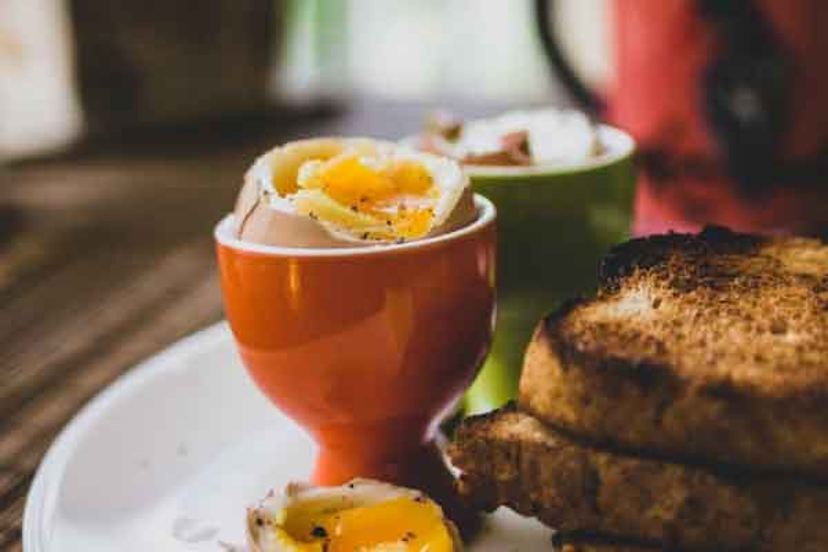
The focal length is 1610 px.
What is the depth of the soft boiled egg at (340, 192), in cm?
28.5
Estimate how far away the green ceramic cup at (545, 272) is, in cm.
31.6
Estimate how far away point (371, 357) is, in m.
0.281
